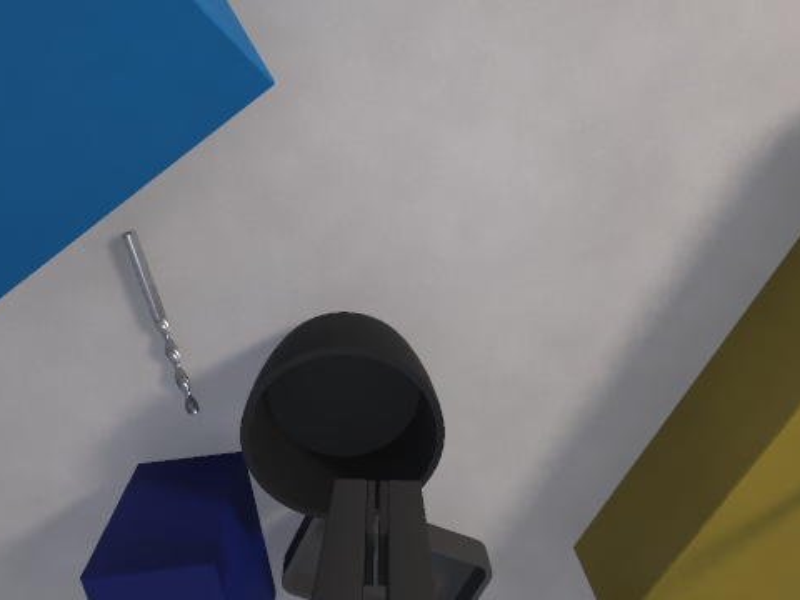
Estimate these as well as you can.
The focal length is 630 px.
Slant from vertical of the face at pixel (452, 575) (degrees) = 90
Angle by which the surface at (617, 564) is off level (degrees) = 90
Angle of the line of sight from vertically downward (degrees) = 22
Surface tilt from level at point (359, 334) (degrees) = 86
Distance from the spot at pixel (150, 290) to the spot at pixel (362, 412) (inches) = 3
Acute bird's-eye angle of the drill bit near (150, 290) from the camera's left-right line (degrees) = 79
